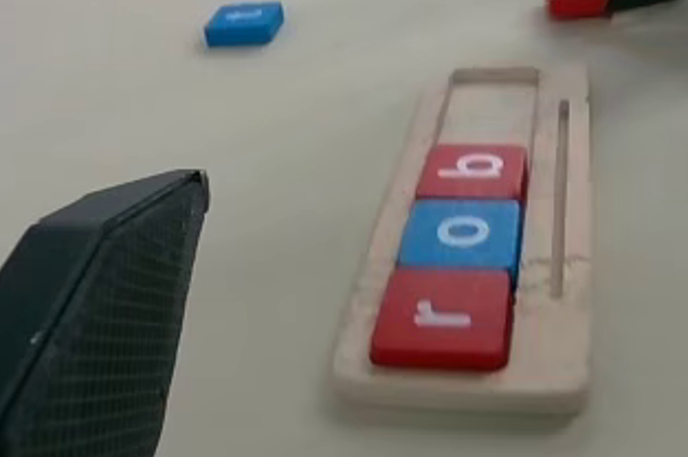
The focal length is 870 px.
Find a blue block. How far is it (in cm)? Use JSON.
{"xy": [240, 25], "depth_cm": 41.4}
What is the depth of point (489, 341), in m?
0.213
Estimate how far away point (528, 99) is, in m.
0.338
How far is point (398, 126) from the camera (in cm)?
33.5
